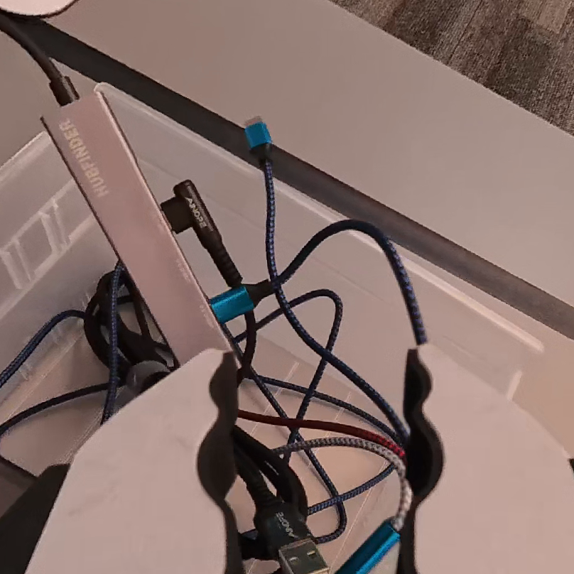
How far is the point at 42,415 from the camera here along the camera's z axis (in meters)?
0.28

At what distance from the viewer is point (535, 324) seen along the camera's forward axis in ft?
1.19

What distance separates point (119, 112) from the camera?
261mm

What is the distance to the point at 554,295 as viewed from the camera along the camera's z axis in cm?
37.6

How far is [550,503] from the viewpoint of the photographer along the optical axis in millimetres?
77
